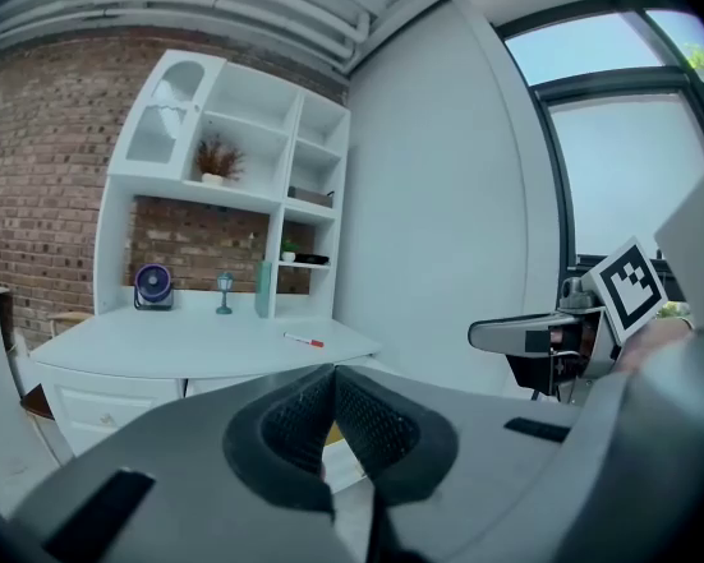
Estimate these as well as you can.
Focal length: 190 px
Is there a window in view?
Yes, there is a dark-framed window on the right.
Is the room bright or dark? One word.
Bright
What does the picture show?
A gripper is held in front of a white desk with a shelved hutch against a brick wall, with a second gripper device and a window to the right.
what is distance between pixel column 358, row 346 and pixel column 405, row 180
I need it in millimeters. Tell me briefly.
756 millimetres or so.
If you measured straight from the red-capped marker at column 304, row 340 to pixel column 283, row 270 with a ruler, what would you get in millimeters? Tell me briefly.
approx 598 millimetres
